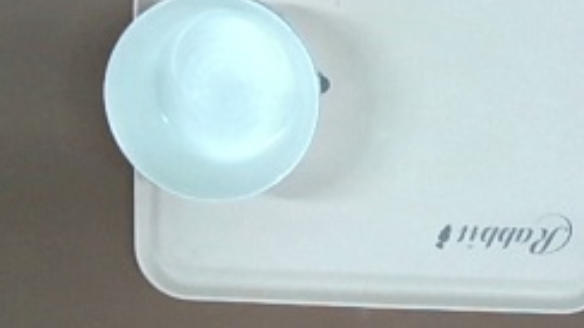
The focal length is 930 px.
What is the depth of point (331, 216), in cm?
58.8
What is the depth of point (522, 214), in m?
0.591
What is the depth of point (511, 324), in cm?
60.7
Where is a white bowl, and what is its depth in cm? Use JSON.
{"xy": [211, 87], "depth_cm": 55.4}
